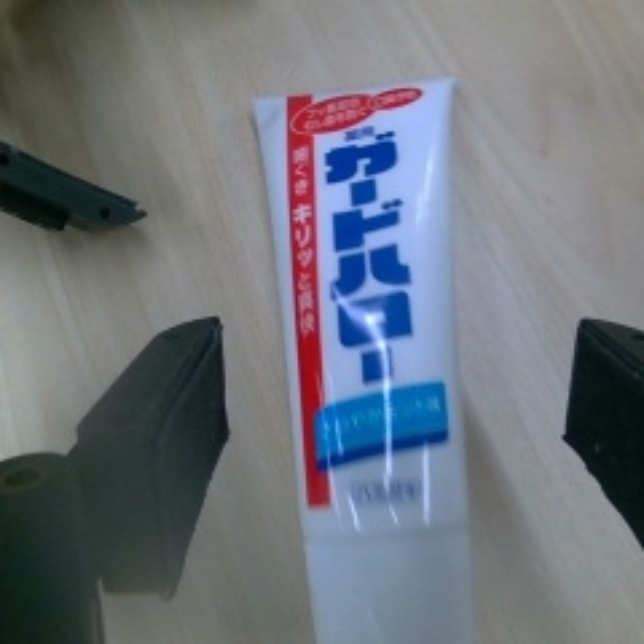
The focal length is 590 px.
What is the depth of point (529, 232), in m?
0.175
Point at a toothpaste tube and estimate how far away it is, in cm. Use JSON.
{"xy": [355, 143], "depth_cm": 16.4}
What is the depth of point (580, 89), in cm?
18.3
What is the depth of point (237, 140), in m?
0.191
